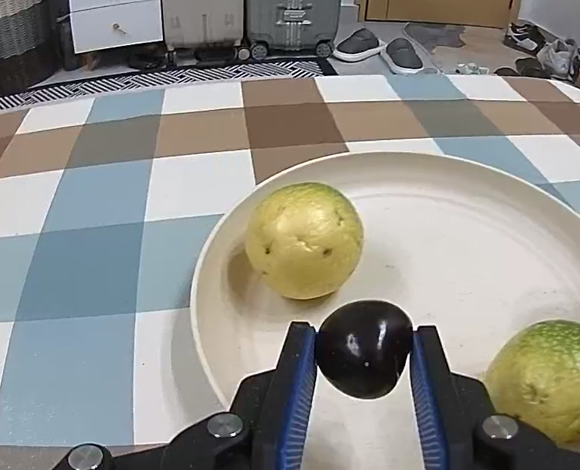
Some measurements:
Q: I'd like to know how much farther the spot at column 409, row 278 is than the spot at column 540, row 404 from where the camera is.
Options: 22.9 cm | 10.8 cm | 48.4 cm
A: 10.8 cm
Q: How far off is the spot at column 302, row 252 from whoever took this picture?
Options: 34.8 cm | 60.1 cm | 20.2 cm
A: 20.2 cm
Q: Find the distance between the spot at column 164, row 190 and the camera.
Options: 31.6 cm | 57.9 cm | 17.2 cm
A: 31.6 cm
